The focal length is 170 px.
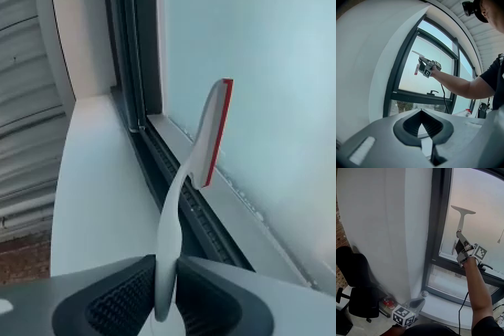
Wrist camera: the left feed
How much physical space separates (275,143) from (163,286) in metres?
0.165

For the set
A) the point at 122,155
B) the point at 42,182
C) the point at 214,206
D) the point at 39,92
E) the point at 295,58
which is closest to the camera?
the point at 295,58

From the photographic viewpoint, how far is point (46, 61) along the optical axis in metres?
0.908

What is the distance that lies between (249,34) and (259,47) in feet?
0.069

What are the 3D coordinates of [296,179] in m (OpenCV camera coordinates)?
(0.125, 0.010, 0.137)

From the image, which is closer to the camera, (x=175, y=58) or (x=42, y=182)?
(x=175, y=58)

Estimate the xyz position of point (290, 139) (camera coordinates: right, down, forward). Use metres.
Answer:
(0.115, -0.028, 0.136)

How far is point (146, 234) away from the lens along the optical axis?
1.021 feet

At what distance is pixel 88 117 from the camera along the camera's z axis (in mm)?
710

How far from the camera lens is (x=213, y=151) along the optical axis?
0.400 feet

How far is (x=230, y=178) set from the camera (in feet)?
0.825

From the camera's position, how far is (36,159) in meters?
1.299

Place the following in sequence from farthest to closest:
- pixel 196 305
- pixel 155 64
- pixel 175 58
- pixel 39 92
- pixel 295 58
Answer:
pixel 39 92, pixel 155 64, pixel 175 58, pixel 295 58, pixel 196 305

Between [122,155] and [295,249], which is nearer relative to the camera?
[295,249]

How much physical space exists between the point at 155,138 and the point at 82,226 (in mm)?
265

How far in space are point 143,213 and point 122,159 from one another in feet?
0.637

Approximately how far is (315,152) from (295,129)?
0.027m

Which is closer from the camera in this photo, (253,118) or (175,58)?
(253,118)

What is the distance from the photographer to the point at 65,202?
1.204ft

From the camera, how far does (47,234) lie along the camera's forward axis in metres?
1.341

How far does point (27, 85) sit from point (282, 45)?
1.500 meters

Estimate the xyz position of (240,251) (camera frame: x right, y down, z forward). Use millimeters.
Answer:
(97, 111, 197)

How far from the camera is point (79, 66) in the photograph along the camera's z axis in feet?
2.731
